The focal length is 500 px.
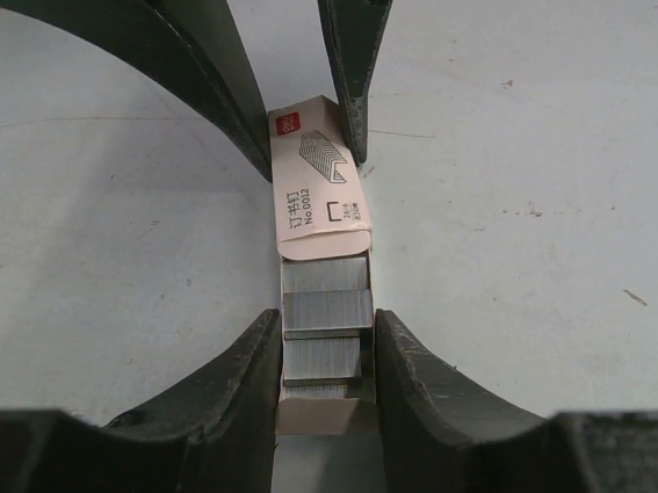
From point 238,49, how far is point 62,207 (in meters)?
0.114

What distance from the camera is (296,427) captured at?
0.136m

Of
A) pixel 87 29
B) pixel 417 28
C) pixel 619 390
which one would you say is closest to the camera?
pixel 87 29

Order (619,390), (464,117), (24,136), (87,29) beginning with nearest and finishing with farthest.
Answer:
1. (87,29)
2. (619,390)
3. (464,117)
4. (24,136)

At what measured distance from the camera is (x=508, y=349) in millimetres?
141

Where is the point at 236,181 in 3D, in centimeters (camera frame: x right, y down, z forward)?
(-3.6, -2.5, 19.8)

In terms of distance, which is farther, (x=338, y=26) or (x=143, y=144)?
(x=143, y=144)

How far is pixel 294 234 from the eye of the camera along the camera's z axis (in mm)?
154

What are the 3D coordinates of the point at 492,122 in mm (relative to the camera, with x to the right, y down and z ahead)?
(60, -45, 183)

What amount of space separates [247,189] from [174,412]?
129 millimetres

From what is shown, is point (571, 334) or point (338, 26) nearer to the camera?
point (338, 26)

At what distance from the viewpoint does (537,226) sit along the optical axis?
0.158 metres

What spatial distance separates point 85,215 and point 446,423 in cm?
18.8

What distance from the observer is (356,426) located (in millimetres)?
135

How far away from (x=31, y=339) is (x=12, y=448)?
0.176 metres

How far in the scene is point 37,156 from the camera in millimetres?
236

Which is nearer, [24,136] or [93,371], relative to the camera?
[93,371]

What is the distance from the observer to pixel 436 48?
0.208m

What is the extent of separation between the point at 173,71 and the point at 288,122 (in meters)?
0.055

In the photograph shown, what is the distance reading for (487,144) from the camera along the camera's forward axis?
178mm

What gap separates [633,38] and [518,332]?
127 mm

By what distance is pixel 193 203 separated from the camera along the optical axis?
0.648ft

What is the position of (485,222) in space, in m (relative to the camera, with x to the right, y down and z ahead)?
(0.051, -0.008, 0.163)
